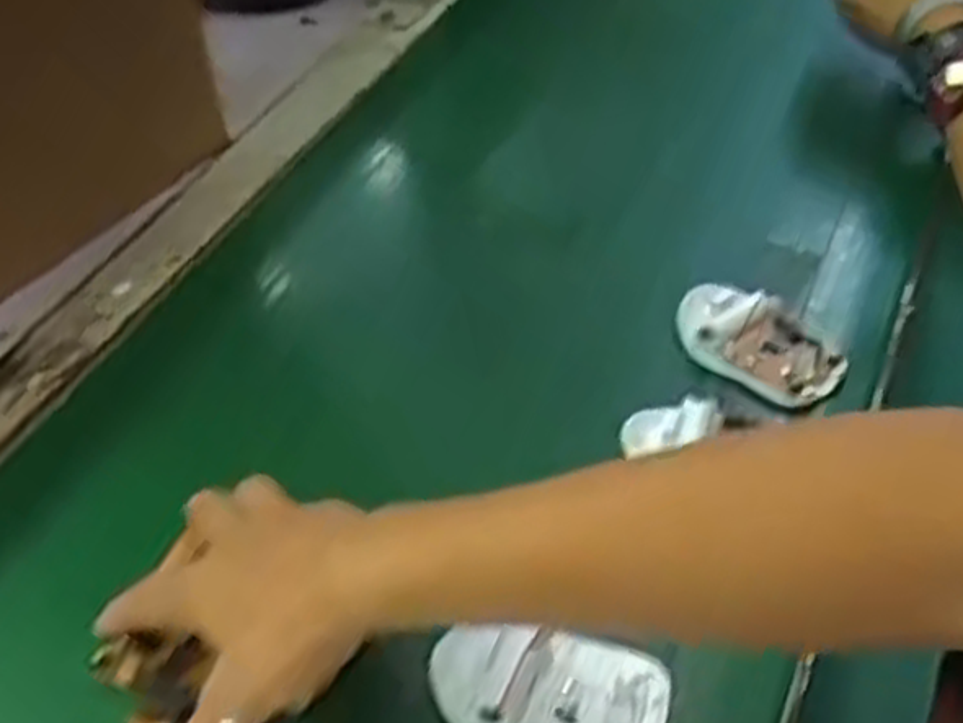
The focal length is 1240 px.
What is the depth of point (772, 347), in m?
0.652
